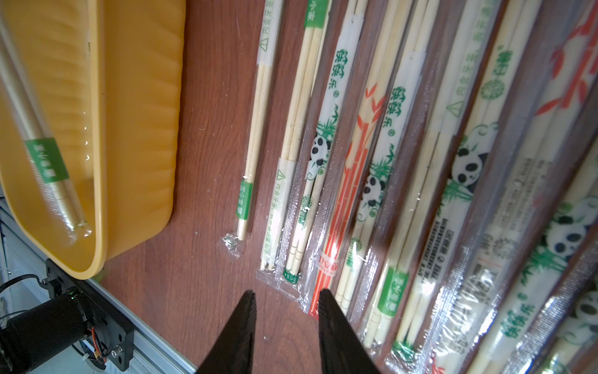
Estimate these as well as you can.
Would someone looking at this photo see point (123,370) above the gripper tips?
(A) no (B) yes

A

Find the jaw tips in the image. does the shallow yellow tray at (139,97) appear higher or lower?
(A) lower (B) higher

B

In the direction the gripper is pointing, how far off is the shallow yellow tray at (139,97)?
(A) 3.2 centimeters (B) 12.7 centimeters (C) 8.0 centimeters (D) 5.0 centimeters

C

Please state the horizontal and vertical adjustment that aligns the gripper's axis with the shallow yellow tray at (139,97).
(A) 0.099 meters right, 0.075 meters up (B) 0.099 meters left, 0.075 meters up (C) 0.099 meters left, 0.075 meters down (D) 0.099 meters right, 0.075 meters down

B

